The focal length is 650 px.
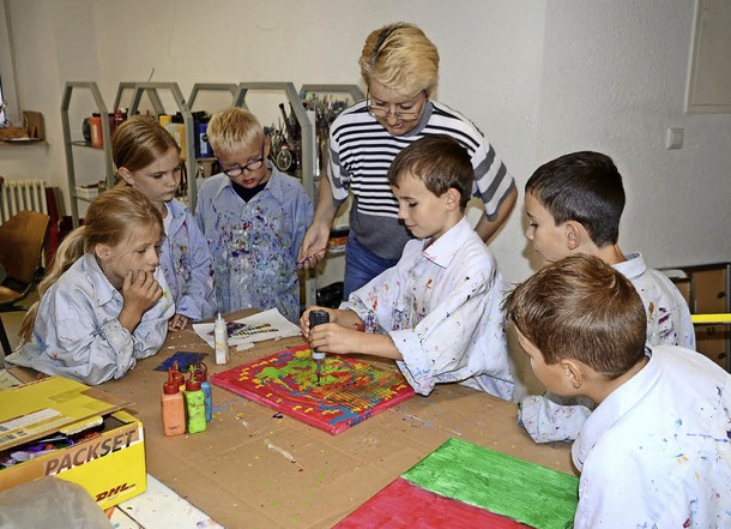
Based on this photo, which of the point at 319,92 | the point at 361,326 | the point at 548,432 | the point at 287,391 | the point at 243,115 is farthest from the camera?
the point at 319,92

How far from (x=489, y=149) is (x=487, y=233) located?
12.3 inches

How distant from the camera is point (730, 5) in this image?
10.9ft

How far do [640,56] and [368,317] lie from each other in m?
1.95

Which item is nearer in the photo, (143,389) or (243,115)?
(143,389)

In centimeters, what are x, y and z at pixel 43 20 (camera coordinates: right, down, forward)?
(-276, -209, 555)

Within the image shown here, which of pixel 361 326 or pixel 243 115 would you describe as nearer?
pixel 361 326

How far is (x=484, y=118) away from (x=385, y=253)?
0.89 meters

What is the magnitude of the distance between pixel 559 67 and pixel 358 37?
45.8 inches

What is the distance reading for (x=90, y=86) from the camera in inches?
191

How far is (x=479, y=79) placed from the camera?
285 cm

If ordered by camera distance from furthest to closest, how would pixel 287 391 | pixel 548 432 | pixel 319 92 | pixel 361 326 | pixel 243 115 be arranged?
pixel 319 92, pixel 243 115, pixel 361 326, pixel 287 391, pixel 548 432

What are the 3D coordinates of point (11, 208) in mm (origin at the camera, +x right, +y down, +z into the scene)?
(-3137, -499, 5721)

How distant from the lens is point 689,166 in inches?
133

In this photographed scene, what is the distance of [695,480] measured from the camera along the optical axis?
1.03 m

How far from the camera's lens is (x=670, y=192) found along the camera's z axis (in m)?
3.33

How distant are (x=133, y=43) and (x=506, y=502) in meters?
5.10

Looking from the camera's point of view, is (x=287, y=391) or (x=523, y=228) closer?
(x=287, y=391)

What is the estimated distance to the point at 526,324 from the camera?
1.18 m

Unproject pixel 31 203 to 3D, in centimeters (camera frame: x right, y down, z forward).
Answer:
(-299, -55, 580)

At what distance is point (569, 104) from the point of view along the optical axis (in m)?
2.75

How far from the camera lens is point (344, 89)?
3.40 metres

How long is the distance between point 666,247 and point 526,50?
1428mm
